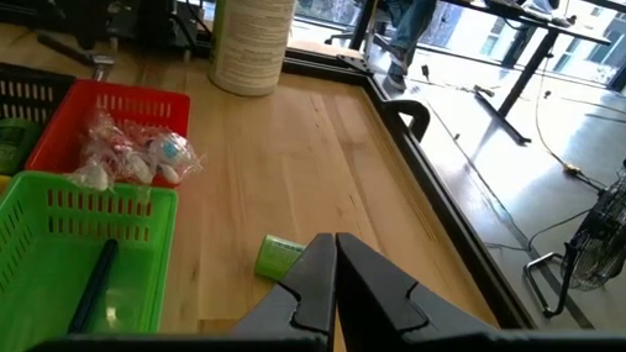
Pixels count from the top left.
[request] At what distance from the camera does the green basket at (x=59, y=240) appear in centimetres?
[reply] 30.1 centimeters.
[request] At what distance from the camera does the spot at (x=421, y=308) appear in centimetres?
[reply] 6.5 centimeters.
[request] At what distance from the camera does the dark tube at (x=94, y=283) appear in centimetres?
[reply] 27.5 centimeters.
